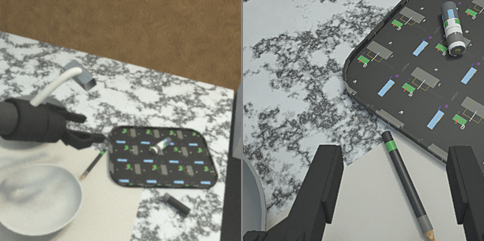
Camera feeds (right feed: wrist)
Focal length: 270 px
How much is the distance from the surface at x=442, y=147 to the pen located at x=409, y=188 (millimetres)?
Looks like 52 millimetres.

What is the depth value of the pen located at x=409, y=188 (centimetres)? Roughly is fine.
The pen located at x=409, y=188 sits about 24 centimetres away.

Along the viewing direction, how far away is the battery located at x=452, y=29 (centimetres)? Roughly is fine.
Close to 29 centimetres.

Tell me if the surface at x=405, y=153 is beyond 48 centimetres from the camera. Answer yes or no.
No

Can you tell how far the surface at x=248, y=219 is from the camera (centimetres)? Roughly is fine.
Close to 26 centimetres.

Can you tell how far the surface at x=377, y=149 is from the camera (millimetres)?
Estimated at 272 millimetres.

